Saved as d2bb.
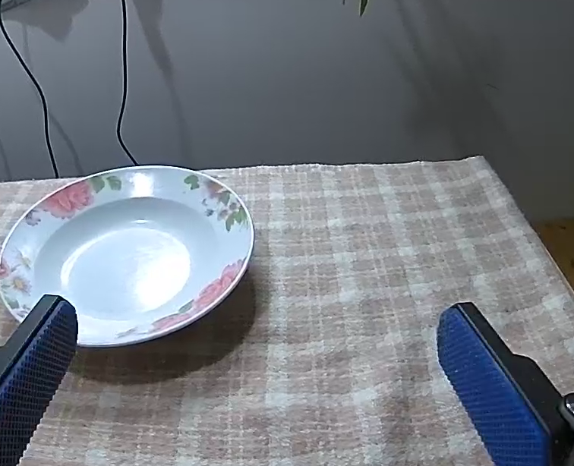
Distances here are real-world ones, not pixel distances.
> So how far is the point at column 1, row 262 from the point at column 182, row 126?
35.0 cm
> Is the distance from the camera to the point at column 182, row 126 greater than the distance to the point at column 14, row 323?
yes
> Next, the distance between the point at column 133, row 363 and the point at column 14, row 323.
9.6 cm
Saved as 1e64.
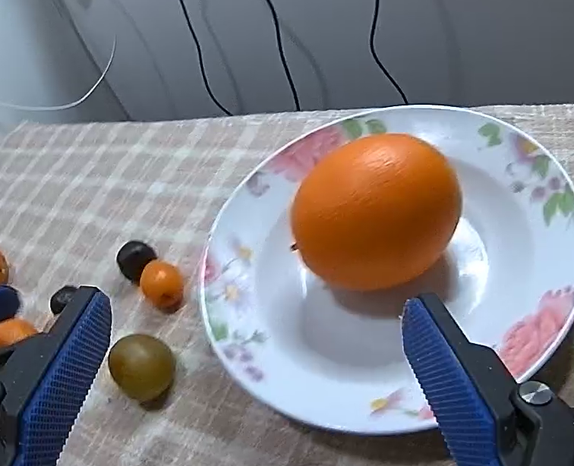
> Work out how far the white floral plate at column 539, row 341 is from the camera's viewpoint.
15.0 cm
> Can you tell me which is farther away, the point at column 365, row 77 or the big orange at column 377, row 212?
the point at column 365, row 77
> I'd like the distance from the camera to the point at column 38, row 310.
28.3 cm
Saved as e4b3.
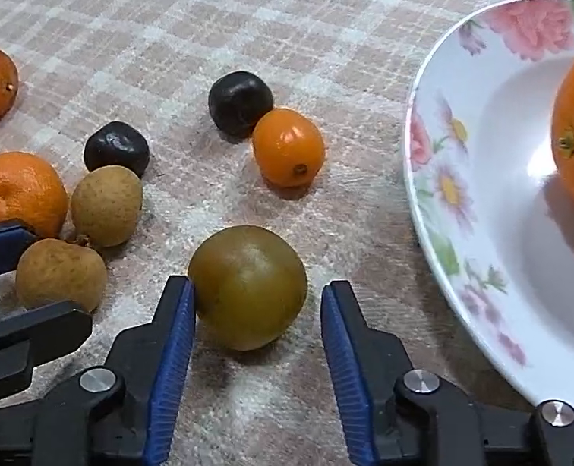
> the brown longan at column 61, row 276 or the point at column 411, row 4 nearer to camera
the brown longan at column 61, row 276
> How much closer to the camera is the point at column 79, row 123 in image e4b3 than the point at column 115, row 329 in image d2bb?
6.7 cm
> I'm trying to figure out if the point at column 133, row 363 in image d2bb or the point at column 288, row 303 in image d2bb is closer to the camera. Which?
the point at column 133, row 363 in image d2bb
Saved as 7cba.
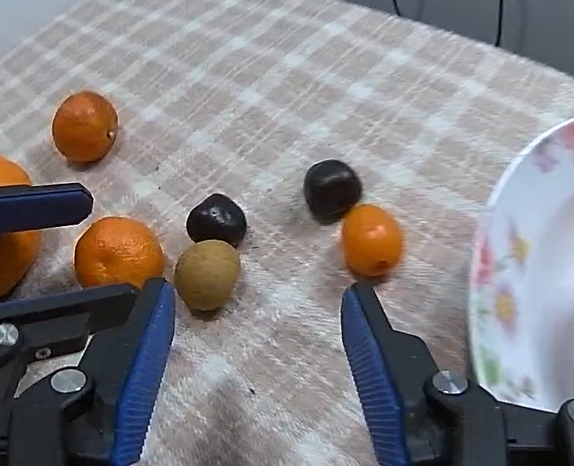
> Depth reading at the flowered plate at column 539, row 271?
15.1 cm
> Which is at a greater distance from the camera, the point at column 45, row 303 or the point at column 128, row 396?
the point at column 45, row 303
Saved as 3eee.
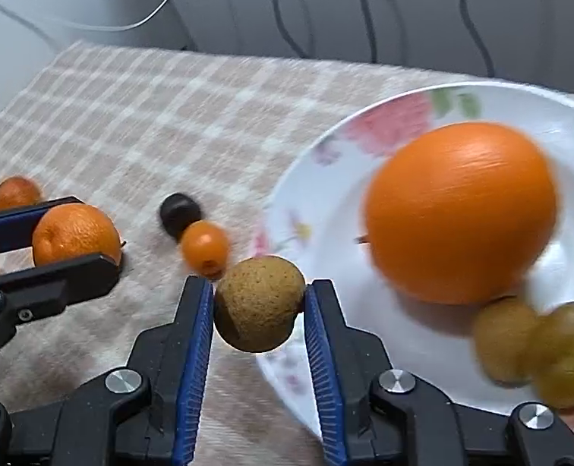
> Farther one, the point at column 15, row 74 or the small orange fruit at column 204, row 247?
the point at column 15, row 74
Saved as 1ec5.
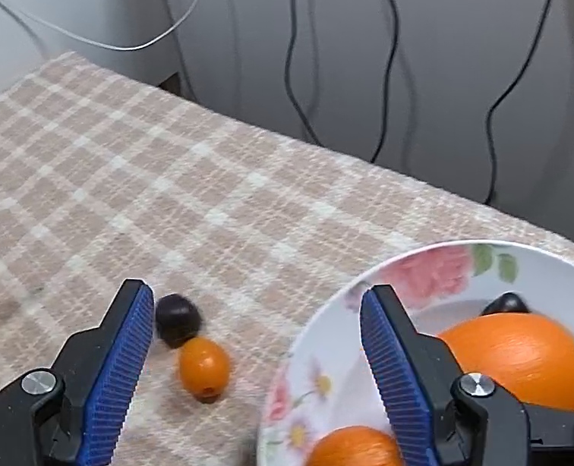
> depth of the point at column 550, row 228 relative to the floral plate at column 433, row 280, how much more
24.1 cm
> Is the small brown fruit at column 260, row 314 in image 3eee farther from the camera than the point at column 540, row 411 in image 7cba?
yes
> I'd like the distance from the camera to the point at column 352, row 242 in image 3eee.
20.7 cm
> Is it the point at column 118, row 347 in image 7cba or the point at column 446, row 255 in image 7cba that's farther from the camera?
the point at column 446, row 255 in image 7cba
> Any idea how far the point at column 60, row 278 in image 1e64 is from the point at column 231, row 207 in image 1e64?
14.8 cm
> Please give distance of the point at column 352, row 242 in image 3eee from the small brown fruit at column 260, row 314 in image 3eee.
9.9 cm
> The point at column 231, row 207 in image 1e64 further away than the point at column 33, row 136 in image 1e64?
no
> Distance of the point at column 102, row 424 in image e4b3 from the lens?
7.1 cm
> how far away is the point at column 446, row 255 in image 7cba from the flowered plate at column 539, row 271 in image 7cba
4.1 cm
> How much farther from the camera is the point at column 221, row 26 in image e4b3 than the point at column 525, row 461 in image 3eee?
15.4 cm
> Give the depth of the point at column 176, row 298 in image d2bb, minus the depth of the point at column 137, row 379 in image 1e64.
8.3 cm
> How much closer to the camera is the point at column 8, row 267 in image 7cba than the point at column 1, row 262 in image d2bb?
9.1 cm
